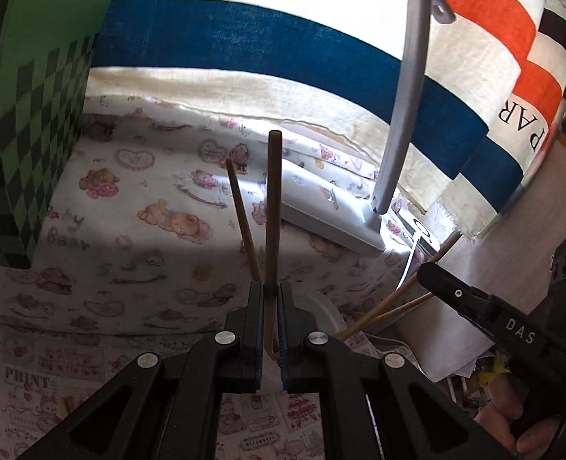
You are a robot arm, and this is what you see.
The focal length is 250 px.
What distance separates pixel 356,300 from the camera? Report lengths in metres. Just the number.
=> 0.362
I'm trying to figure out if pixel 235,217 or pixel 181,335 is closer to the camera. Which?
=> pixel 235,217
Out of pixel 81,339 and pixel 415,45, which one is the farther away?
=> pixel 81,339
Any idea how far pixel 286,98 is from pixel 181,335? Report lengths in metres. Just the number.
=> 0.259
